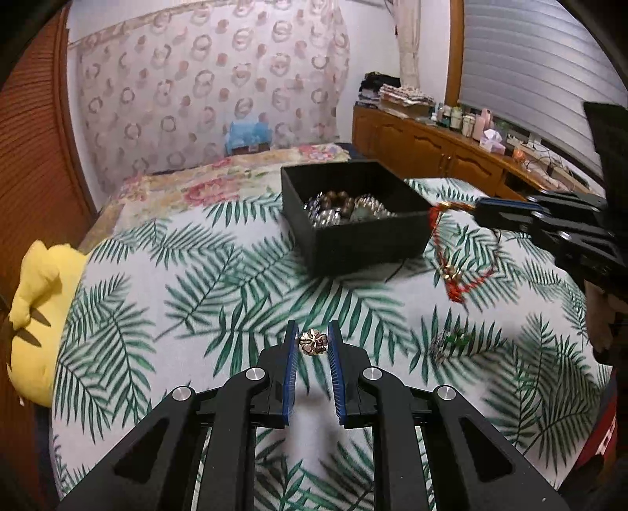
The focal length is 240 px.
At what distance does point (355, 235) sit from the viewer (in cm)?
19.3

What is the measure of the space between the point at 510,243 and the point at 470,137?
147.2 centimetres

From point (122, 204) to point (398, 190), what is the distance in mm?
1177

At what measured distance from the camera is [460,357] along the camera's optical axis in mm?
159

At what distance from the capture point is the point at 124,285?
199mm

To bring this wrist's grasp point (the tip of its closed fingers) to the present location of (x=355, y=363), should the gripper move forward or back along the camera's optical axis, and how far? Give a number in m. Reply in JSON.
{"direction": "back", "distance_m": 0.042}

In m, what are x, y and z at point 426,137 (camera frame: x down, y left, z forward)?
(-0.848, -0.739, 1.291)

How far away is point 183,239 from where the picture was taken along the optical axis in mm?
254

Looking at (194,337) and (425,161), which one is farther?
(425,161)

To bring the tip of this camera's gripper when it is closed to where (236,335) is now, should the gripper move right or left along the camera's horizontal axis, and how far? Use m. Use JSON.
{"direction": "left", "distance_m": 0.058}

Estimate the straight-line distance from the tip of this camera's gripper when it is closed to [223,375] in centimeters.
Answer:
7.7

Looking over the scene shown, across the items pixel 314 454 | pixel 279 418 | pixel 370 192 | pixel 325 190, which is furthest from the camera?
pixel 370 192

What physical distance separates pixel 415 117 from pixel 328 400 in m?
1.869

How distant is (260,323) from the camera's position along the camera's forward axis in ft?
0.595

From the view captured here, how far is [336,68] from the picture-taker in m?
1.554

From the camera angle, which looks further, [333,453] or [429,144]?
[429,144]

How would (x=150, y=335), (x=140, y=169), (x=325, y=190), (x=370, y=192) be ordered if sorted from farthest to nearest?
1. (x=140, y=169)
2. (x=370, y=192)
3. (x=325, y=190)
4. (x=150, y=335)

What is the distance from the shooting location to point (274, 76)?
1482 mm

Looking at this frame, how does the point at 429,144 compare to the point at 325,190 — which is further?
the point at 429,144

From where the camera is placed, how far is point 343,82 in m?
1.673

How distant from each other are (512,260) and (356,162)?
0.251m

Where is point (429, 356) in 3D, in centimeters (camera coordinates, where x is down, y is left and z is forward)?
(6.8, -8.9, 16.2)

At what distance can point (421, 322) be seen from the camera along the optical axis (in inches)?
7.26

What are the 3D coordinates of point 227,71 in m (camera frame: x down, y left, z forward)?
(-1.516, 0.671, 1.318)

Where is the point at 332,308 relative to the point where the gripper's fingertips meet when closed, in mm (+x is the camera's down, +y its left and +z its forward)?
(-2, -15, 63)

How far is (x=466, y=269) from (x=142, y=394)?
0.327 metres

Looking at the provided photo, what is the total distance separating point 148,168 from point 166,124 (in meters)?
0.402
